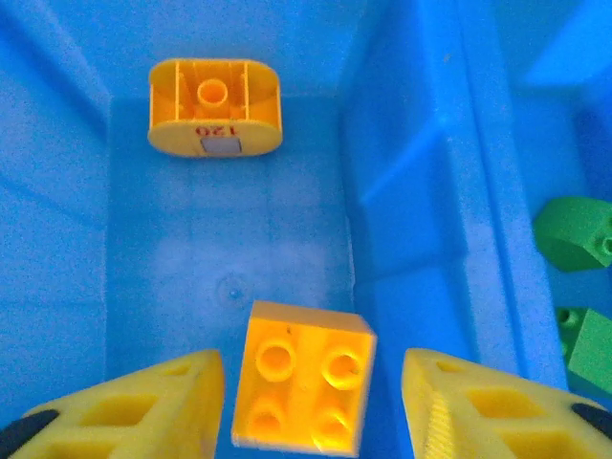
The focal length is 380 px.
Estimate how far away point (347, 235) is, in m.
0.20
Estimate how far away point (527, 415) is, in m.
0.07
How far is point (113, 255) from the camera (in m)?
0.19
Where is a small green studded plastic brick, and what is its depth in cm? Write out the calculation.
Location: (572, 229)
Endpoints: (572, 197), (572, 271)
Span in the image = 271 - 197 = 74 px
Actual span ≈ 4.1 cm
Depth = focal length × actual span / span in the image = 380 × 4.1 / 74 = 21.1 cm
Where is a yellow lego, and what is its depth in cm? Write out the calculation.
Location: (307, 360)
Endpoints: (241, 371), (367, 391)
Span in the image = √((367 - 241)² + (391 - 371)²) = 128 px
Actual span ≈ 3.2 cm
Depth = focal length × actual span / span in the image = 380 × 3.2 / 128 = 9.5 cm
